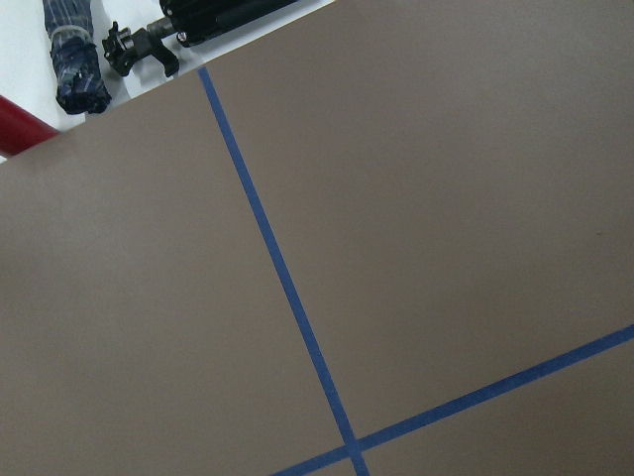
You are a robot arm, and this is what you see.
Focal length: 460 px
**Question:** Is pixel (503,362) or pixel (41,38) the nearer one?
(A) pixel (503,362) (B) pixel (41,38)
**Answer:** (A) pixel (503,362)

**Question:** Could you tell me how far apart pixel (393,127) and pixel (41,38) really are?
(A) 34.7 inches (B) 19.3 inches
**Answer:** (B) 19.3 inches

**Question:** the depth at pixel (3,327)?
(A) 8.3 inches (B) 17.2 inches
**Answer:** (B) 17.2 inches

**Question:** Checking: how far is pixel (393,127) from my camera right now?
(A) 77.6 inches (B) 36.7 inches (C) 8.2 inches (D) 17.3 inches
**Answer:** (D) 17.3 inches

